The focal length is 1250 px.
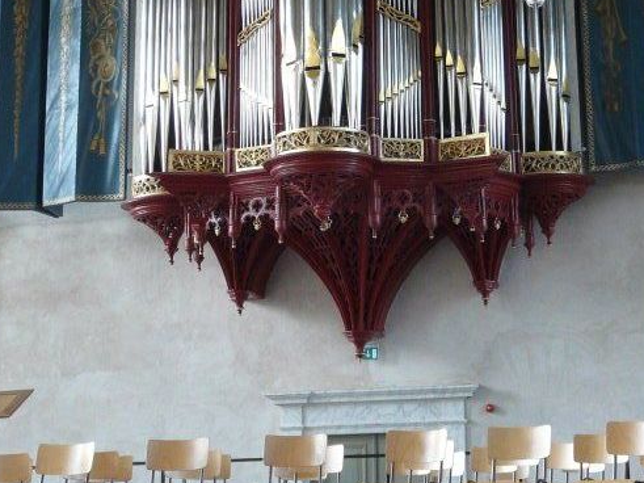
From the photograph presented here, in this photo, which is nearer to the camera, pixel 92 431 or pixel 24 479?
pixel 24 479

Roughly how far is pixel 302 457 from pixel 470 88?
4.73 meters

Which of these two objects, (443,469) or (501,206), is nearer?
(443,469)

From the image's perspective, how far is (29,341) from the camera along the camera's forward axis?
14.3 metres

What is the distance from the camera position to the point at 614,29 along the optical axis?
13.0 m

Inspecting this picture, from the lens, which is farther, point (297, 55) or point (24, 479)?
point (297, 55)

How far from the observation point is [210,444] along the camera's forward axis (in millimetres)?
13519

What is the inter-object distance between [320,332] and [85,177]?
3035 mm

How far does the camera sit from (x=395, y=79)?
491 inches

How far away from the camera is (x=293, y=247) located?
43.5ft

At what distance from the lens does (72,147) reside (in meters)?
13.7

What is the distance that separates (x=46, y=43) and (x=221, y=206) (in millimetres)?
3262

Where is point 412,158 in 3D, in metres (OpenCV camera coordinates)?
(0.88, -0.81, 12.18)

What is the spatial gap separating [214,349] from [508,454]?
5.69 metres

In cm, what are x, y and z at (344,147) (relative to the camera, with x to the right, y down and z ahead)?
(21, -89, 1181)

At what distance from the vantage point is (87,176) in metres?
13.6

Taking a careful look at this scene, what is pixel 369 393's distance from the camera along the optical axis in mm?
13174

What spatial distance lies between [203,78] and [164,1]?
1.01 m

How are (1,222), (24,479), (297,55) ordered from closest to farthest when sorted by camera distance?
(24,479) → (297,55) → (1,222)

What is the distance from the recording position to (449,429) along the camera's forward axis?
1292 cm

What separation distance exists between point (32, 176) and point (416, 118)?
4.45m

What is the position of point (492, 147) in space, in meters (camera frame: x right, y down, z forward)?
(1.66, -0.91, 12.13)

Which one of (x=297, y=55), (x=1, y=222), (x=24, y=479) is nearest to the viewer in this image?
(x=24, y=479)
